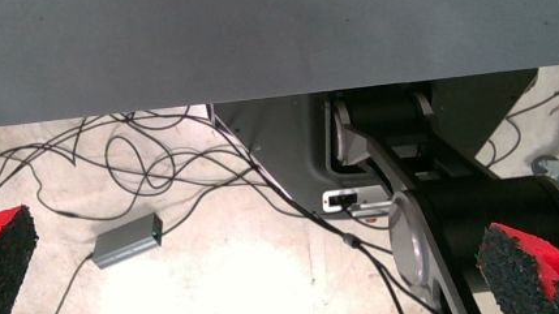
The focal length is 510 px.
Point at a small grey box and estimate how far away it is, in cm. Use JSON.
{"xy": [141, 235], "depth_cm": 143.9}
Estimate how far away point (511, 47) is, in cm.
27.1
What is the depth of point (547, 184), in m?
0.559
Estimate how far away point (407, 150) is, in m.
0.888
